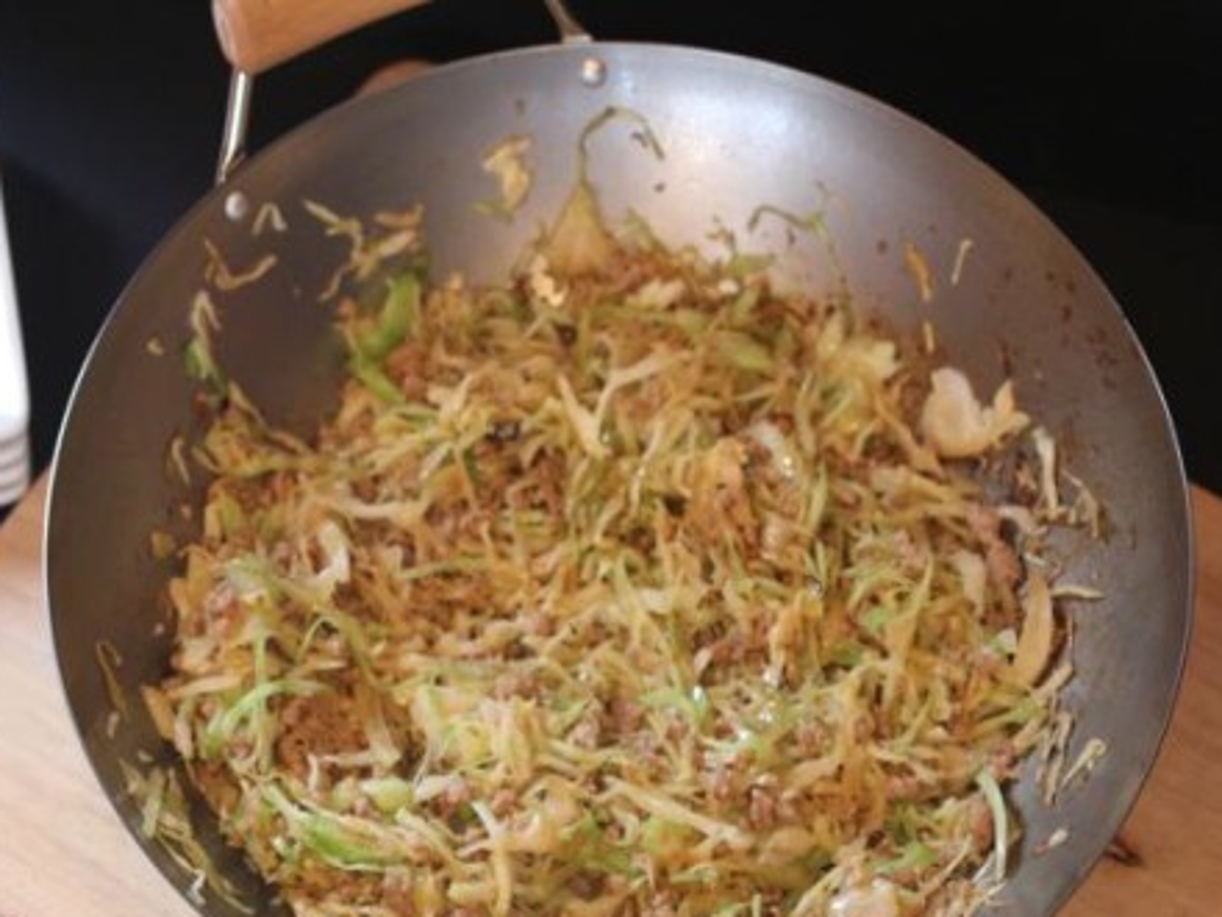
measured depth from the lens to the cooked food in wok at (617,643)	34.6 in
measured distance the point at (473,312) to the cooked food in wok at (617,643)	5.2 in
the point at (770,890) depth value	32.9 in
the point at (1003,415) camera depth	35.4 in
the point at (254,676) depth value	34.0 in
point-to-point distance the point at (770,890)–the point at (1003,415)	6.7 in
